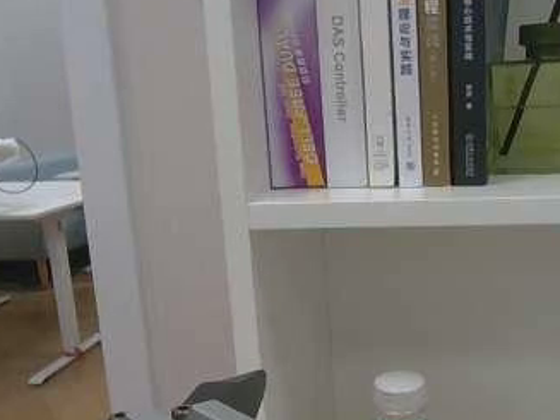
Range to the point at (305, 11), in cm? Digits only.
48.7
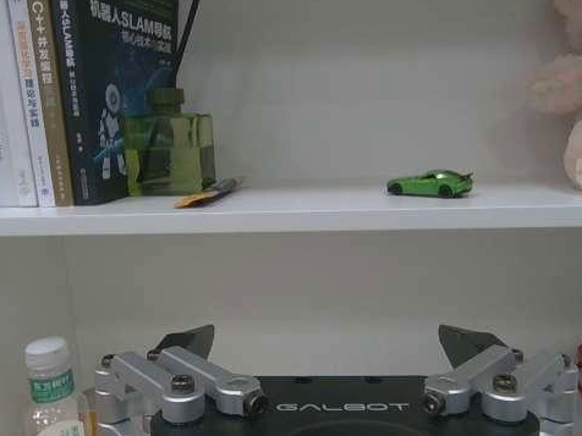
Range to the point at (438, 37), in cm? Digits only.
59.4
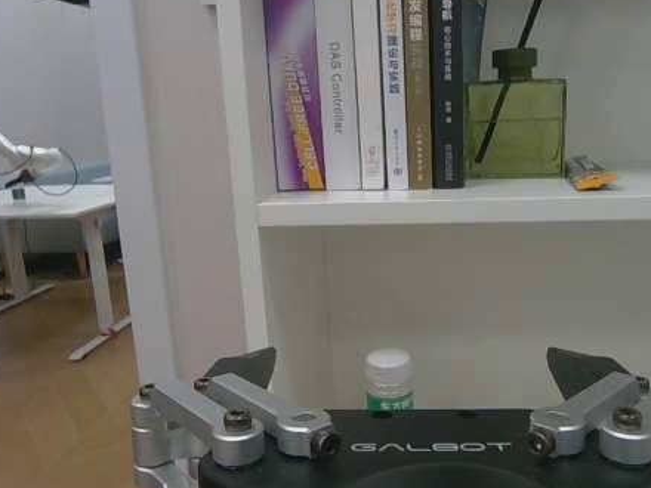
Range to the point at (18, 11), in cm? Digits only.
439.9
